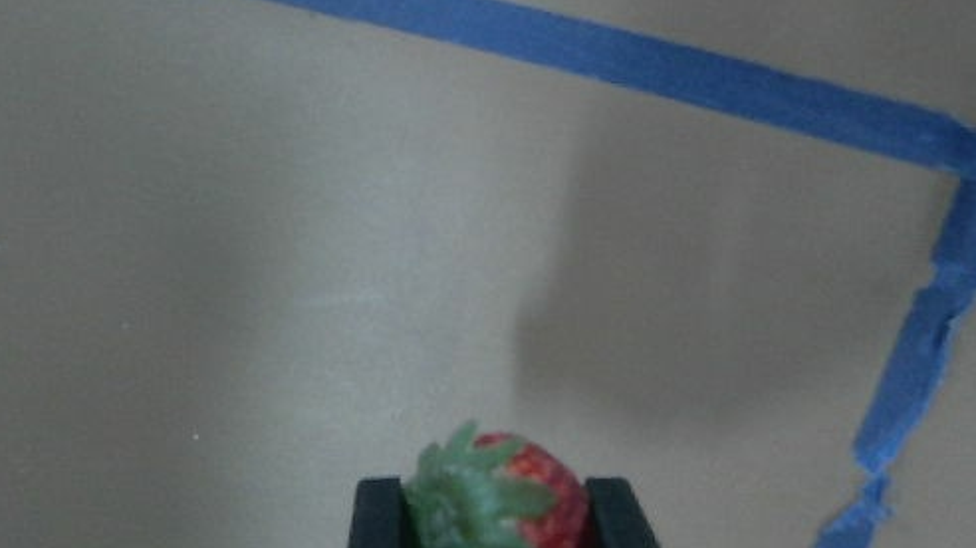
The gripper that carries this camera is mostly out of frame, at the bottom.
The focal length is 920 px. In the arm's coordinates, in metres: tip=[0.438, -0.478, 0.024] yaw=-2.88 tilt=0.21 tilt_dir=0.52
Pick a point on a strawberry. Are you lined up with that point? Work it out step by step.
Strawberry: pixel (496, 509)
Spot straight below the gripper: (493, 537)
Error right in the picture ≈ 0.004 m
Error up in the picture ≈ 0.019 m
Picture right, in the arm's axes = (cos(yaw), sin(yaw)) = (cos(-2.88), sin(-2.88)) = (-0.966, -0.259)
Picture up, in the arm's axes = (-sin(yaw), cos(yaw)) = (0.259, -0.966)
Move = error right × picture right + error up × picture up = 0.004 × (-0.966, -0.259) + 0.019 × (0.259, -0.966) = (0.001, -0.019) m
Goal = tip + move = (0.438, -0.478) + (0.001, -0.019) = (0.439, -0.497) m
Distance to move = √(0.001² + (-0.019)²) = 0.019 m
Lined up (within 0.02 m)? 0.019 < 0.02, so yes
